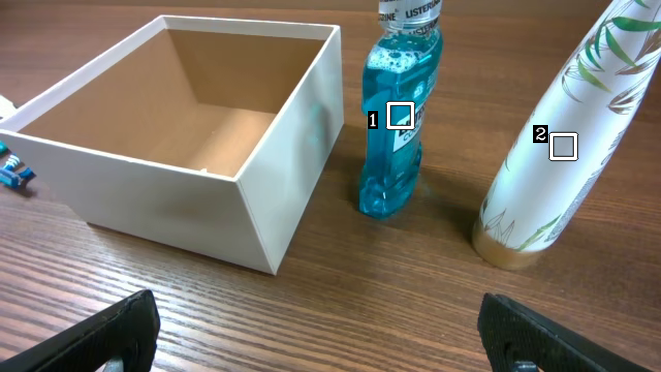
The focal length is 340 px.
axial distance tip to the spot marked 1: 5.0 inches.
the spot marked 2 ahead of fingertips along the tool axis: 3.2 inches.
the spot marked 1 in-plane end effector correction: 1.7 inches right, 1.0 inches up.
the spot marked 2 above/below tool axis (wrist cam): 0.8 inches up.
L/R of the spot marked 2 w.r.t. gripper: Right.
